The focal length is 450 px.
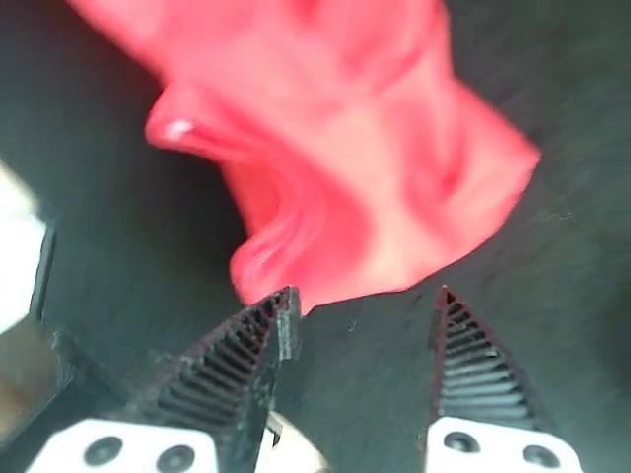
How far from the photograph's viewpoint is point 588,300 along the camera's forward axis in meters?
0.252

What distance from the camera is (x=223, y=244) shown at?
243 mm

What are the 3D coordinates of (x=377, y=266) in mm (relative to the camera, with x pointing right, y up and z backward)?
(35, -19, -232)

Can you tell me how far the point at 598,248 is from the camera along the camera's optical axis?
24.6 centimetres

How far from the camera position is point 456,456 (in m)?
0.075

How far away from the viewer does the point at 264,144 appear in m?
0.223

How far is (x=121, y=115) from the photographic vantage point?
229mm

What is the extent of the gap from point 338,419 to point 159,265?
0.137 m

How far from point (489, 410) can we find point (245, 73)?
0.614ft

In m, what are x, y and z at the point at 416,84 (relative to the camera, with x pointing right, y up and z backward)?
(0.053, 0.073, -0.225)

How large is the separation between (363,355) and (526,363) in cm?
9.5

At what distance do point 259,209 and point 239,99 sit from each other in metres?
0.056

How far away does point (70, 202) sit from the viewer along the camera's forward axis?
0.779 ft

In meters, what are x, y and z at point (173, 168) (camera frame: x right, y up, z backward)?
(-0.072, 0.032, -0.234)

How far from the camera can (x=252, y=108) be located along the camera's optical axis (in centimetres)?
22.0

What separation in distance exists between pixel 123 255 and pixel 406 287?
0.155 metres

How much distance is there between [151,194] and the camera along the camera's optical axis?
23.7cm

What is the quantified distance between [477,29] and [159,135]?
0.166 metres
